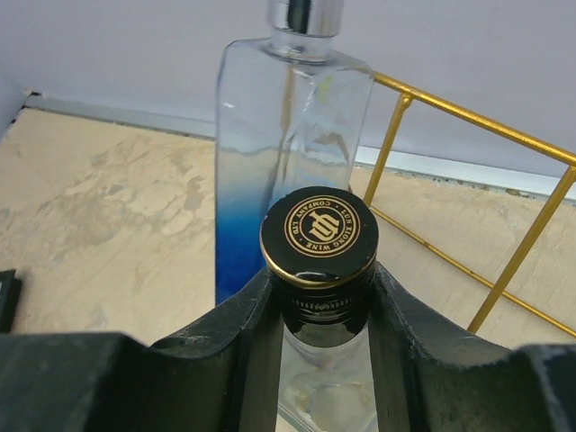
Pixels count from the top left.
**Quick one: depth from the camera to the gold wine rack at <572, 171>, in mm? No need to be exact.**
About 151 mm.

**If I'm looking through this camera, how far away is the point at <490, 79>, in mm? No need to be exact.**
About 297 mm.

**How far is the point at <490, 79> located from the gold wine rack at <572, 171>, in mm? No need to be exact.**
About 178 mm.

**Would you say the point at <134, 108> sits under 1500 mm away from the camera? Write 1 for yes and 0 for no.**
1

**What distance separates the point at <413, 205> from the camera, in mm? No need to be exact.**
About 385 mm.

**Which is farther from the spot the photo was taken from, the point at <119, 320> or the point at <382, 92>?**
The point at <119, 320>.

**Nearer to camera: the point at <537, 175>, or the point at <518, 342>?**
The point at <518, 342>.

